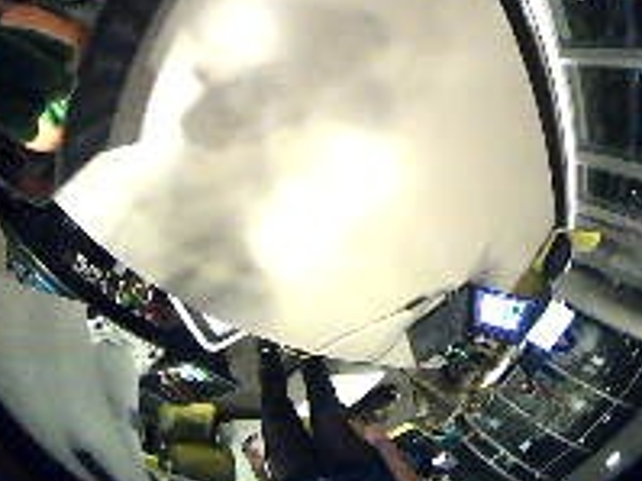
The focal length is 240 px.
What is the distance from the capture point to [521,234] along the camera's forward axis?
0.789 m

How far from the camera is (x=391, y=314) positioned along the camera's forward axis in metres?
0.672

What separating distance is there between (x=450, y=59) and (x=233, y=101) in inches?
16.15

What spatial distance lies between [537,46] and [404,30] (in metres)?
1.598

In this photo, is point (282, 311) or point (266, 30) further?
point (282, 311)

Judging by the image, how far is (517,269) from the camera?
94.9cm

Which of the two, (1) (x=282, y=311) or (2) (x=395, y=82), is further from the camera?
(1) (x=282, y=311)

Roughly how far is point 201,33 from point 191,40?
0.016 meters

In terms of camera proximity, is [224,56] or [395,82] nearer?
[224,56]

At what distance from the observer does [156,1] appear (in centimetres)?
16.2

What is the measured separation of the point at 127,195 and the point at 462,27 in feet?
2.229

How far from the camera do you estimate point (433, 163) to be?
17.69 inches

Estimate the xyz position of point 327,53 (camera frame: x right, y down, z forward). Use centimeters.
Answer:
(0.5, -26.1, 27.3)

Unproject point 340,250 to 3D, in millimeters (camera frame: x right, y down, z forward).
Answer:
(36, 19, 481)

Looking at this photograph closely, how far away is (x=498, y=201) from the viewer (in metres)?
0.616

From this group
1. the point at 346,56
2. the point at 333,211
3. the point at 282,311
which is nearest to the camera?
the point at 346,56

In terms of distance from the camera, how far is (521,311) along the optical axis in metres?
0.657

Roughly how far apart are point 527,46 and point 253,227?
1.949 meters

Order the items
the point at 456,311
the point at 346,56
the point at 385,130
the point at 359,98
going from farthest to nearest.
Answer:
the point at 456,311, the point at 385,130, the point at 359,98, the point at 346,56

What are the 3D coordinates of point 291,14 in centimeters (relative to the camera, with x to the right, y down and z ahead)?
(-5.0, -29.5, 22.7)

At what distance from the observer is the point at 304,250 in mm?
453

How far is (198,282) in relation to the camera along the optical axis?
0.426 meters

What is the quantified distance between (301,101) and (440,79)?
0.925ft
